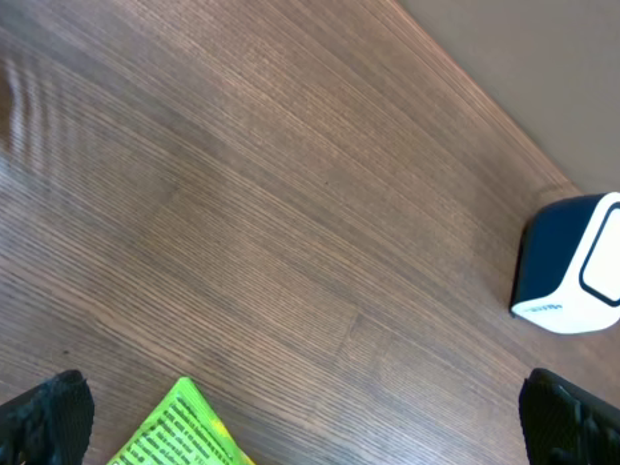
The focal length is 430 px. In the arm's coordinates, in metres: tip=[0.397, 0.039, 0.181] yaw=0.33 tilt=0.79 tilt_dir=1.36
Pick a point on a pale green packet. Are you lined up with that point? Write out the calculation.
Pale green packet: pixel (181, 447)
Where the gripper would land if it went straight down: (160, 351)
Offset right in the image ≈ 0.009 m
Offset up in the image ≈ -0.048 m
Image right, in the arm's axes = (cos(yaw), sin(yaw)) = (cos(0.33), sin(0.33)) = (0.946, 0.324)
Image up, in the arm's axes = (-sin(yaw), cos(yaw)) = (-0.324, 0.946)
Move = offset right × image right + offset up × image up = 0.009 × (0.946, 0.324) + (-0.048) × (-0.324, 0.946) = (0.024, -0.042) m
Target = tip + move = (0.397, 0.039) + (0.024, -0.042) = (0.421, -0.003) m
Length of the move = √(0.024² + (-0.042)²) = 0.048 m
Lined up (within 0.02 m)? 0.048 ≥ 0.02, so no
